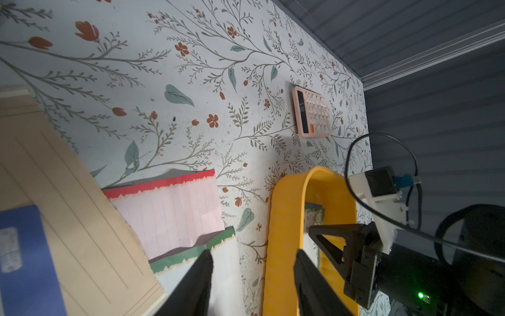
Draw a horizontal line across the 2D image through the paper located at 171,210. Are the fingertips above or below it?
Below.
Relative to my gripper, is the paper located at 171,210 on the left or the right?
Left.
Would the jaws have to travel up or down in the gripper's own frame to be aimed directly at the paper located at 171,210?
Down.
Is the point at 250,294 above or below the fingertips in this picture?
Below.
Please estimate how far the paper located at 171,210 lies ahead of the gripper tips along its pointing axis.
67 millimeters.
